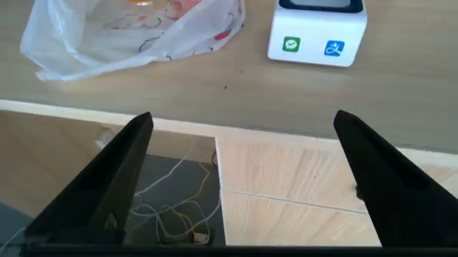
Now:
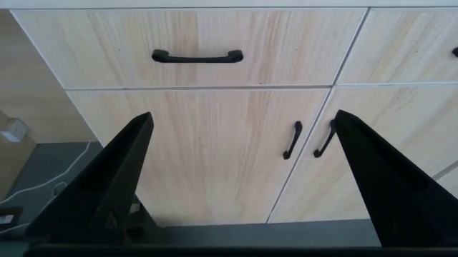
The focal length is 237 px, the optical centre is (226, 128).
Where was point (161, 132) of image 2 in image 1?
[299, 230]
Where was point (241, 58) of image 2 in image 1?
out of view
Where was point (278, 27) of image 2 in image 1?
out of view
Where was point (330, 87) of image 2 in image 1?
out of view
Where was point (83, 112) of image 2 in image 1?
[230, 205]
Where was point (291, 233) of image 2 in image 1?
out of view
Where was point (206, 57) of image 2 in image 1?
hidden
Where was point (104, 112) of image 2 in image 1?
[252, 208]
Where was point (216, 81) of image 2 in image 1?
hidden
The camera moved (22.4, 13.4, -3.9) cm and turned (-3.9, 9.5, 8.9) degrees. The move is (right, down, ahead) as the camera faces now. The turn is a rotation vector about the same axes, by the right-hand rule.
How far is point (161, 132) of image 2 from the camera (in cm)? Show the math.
Match in image 1: (299, 230)
Lens distortion: small
Corrected for the turn = (299, 230) rotated by (3.9, -9.5, -8.9) degrees = (269, 199)
Disparity in x = 269 - 161 = 108 px
Pixels from centre = 269 - 226 = 43 px
Depth = (focal length * move right - pixels from centre * move ahead) / disparity = (237 * 22.4 - 43 * (-3.9)) / 108 = (5308.8 - (-167.7)) / 108 = 5476.5 / 108 = 50.7 cm
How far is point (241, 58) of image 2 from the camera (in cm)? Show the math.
Match in image 1: out of view, so can't triangulate
Depth: about 34.9 cm
